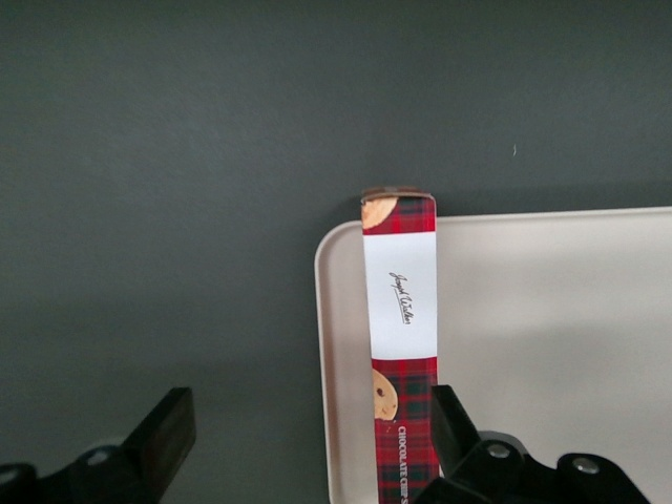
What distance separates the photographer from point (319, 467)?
33.9 cm

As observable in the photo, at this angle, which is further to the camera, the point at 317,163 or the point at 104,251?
the point at 104,251

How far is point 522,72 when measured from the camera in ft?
0.920

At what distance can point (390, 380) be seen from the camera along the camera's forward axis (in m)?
0.229

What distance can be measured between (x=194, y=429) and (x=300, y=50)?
25.2cm

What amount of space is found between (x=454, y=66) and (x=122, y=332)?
325 millimetres

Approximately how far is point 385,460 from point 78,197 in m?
0.293

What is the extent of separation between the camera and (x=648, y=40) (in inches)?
10.73

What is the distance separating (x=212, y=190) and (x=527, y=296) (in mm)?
249

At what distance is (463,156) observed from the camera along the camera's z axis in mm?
292

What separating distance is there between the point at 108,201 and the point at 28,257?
0.084 m

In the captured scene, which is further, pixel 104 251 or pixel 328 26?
pixel 104 251

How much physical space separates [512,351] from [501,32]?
0.755ft

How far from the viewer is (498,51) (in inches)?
10.98

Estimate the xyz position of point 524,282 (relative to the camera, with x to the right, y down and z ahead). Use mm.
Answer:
(138, 19, 302)

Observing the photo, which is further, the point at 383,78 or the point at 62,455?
the point at 62,455

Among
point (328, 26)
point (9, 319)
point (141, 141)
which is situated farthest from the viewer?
point (9, 319)

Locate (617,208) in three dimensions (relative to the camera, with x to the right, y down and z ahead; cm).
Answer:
(20.1, -3.5, 29.1)

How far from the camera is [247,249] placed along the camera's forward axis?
0.312 metres

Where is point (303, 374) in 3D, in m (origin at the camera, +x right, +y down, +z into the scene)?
(-0.028, 0.094, 0.326)

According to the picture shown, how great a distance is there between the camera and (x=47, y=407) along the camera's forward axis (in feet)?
1.130

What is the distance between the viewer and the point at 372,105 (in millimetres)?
289

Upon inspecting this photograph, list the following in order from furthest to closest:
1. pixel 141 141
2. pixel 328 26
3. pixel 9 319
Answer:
pixel 9 319 > pixel 141 141 > pixel 328 26
